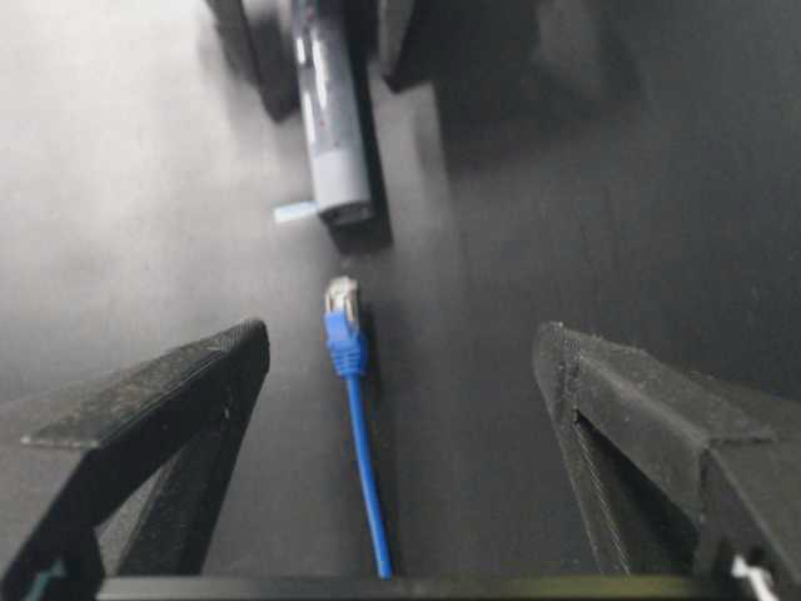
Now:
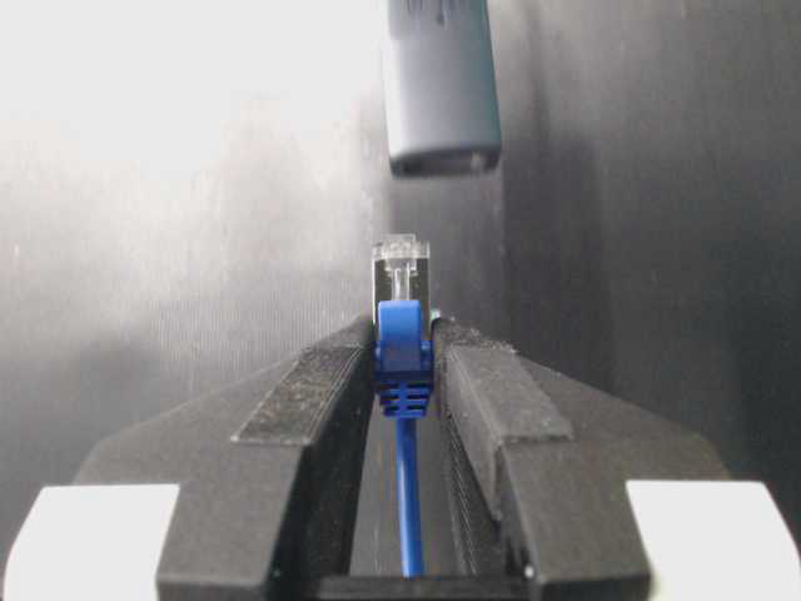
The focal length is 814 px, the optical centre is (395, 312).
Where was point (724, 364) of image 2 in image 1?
[507, 211]
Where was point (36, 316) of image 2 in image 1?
[28, 235]
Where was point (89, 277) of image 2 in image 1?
[64, 204]
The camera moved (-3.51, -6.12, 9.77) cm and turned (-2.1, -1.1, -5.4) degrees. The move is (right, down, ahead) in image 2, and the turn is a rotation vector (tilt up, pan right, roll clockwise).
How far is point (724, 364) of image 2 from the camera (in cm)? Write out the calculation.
Match in image 1: (507, 211)
Lens distortion: small
Without the rotation = (507, 211) rotated by (2.1, 1.1, 5.4) degrees = (534, 192)
Parallax in x = 534 − 724 = -190 px
Pixels from centre = 534 − 395 = 139 px
Depth = (focal length × move right − pixels from centre × move ahead) / parallax = (814 × (-3.51) − 139 × 9.77) / (-190) = (-2857.14 − 1358.03) / (-190) = -4215.17 / (-190) = 22.2 cm
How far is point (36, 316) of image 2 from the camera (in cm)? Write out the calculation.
Match in image 1: (28, 235)
Lens distortion: small
Without the rotation = (28, 235) rotated by (2.1, 1.1, 5.4) degrees = (55, 172)
Parallax in y = 172 − 316 = -144 px
Pixels from centre = 172 − 312 = -140 px
Depth = (focal length × move down − pixels from centre × move ahead) / parallax = (814 × (-6.12) − (-140) × 9.77) / (-144) = (-4981.68 − (-1367.8)) / (-144) = -3613.88 / (-144) = 25.1 cm
